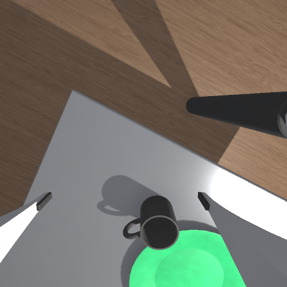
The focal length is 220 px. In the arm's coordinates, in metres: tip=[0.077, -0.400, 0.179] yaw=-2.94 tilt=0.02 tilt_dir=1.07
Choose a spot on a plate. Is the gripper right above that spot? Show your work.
Plate: pixel (188, 274)
Going straight down, the gripper lands at: (135, 133)
Gap right in the image ≈ 0.117 m
Gap up in the image ≈ -0.313 m
Image right, in the arm's axes = (cos(yaw), sin(yaw)) = (cos(-2.94), sin(-2.94)) = (-0.980, -0.200)
Image up, in the arm's axes = (-sin(yaw), cos(yaw)) = (0.200, -0.980)
Move = gap right · image right + gap up · image up = 0.117 · (-0.980, -0.200) + (-0.313) · (0.200, -0.980) = (-0.177, 0.283) m
Target = tip + move = (0.077, -0.400) + (-0.177, 0.283) = (-0.100, -0.117) m
Distance to move = √((-0.177)² + 0.283²) = 0.334 m
Lined up (within 0.02 m)? 0.334 ≥ 0.02, so no
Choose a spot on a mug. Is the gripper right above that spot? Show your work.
Mug: pixel (155, 228)
Going straight down, the gripper lands at: (135, 133)
Gap right in the image ≈ 0.041 m
Gap up in the image ≈ -0.191 m
Image right, in the arm's axes = (cos(yaw), sin(yaw)) = (cos(-2.94), sin(-2.94)) = (-0.980, -0.200)
Image up, in the arm's axes = (-sin(yaw), cos(yaw)) = (0.200, -0.980)
Move = gap right · image right + gap up · image up = 0.041 · (-0.980, -0.200) + (-0.191) · (0.200, -0.980) = (-0.078, 0.179) m
Target = tip + move = (0.077, -0.400) + (-0.078, 0.179) = (-0.001, -0.221) m
Distance to move = √((-0.078)² + 0.179²) = 0.195 m
Lined up (within 0.02 m)? 0.195 ≥ 0.02, so no
